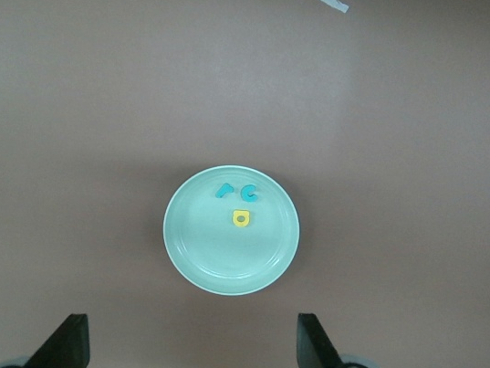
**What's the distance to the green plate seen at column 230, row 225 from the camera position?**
About 53.6 centimetres.

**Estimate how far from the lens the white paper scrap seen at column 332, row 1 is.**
47.4 centimetres from the camera.

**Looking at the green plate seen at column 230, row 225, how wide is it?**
About 19.7 centimetres, judging by the image.

